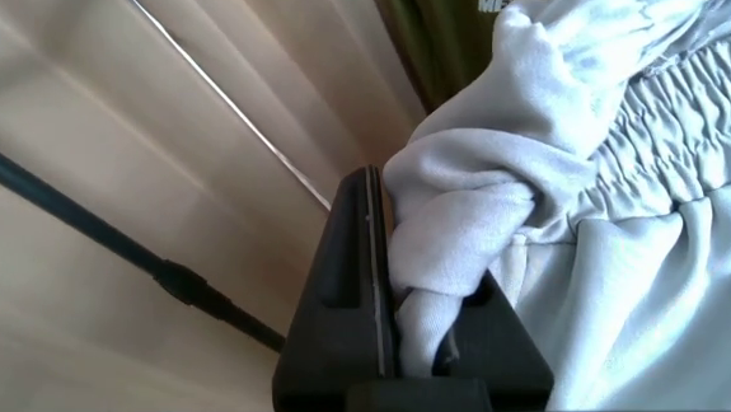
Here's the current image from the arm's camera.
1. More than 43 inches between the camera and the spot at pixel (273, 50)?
No
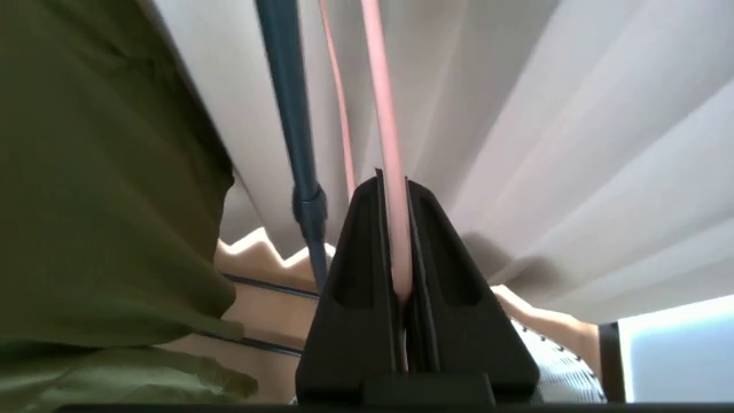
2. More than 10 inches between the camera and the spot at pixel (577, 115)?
Yes
